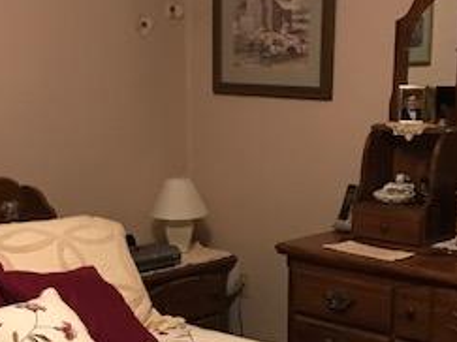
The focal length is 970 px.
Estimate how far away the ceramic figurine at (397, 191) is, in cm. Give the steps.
Endpoints: (373, 192), (416, 192)
Real span: about 15.7 cm
Span in the image = 416 - 373 = 43 px
Depth = focal length * real span / span in the image = 970 * 15.7 / 43 = 354.2 cm
